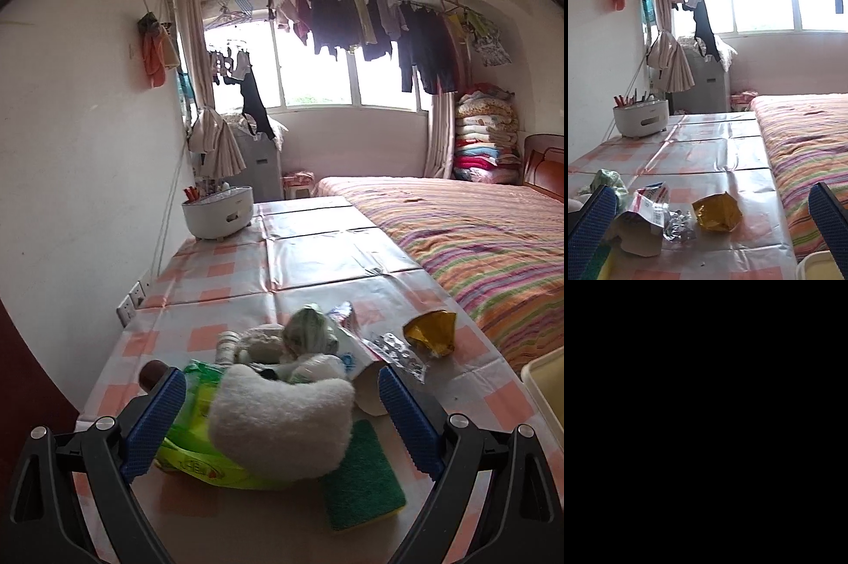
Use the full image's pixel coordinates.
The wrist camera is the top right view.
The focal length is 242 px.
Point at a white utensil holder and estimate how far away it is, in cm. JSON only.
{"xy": [640, 117], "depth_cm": 82.7}
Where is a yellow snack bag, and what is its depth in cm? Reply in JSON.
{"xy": [717, 210], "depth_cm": 31.7}
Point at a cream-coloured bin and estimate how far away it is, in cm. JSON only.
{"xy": [808, 272], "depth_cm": 21.0}
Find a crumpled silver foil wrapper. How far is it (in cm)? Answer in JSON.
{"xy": [679, 224], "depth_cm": 33.2}
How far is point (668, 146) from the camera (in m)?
0.73
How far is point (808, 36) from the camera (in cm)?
262.9
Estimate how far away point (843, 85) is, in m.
2.66
